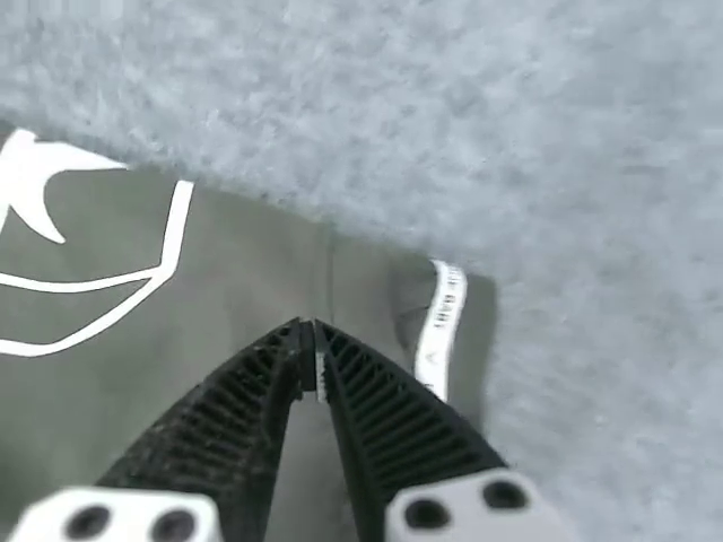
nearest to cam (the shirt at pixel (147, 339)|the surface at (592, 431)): The shirt at pixel (147, 339).
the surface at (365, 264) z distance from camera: 18.0 cm.
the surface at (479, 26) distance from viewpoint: 17.9 cm.
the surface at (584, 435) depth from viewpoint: 20.6 cm.
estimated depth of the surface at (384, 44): 17.7 cm.
